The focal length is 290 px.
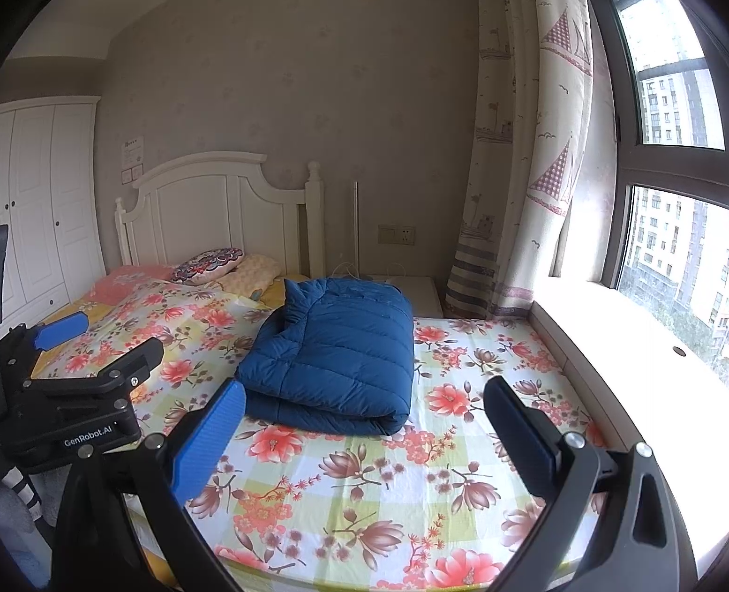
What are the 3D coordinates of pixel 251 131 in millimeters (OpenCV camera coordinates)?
(-567, -824, 1202)

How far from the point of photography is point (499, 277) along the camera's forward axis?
68.4cm

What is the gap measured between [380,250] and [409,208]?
0.791ft

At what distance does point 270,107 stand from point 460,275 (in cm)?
118.6

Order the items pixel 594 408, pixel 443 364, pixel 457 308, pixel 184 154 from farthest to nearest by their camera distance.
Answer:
pixel 184 154 > pixel 457 308 > pixel 443 364 > pixel 594 408

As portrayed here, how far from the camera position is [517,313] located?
0.674m

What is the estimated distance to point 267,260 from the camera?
4.439 feet

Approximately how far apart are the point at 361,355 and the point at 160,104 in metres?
1.937

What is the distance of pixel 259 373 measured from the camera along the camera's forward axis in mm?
356

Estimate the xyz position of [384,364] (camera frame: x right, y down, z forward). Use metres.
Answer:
(0.028, 0.095, 0.395)

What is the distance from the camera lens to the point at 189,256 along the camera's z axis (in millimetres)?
1458

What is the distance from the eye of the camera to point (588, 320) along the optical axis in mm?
541

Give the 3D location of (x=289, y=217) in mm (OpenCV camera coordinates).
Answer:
(-361, -376, 1321)

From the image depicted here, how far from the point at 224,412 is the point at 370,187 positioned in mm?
1282

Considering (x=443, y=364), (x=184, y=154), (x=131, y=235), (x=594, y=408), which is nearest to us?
(x=594, y=408)

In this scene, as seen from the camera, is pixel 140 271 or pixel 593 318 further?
pixel 140 271

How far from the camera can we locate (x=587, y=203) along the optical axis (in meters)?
0.691

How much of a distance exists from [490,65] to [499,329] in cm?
99.6

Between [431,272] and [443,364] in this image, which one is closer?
[443,364]

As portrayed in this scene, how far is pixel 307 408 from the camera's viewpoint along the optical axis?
375mm

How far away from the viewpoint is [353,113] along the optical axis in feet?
3.691

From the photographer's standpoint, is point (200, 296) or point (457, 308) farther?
point (457, 308)

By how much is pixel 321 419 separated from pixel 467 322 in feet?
1.506
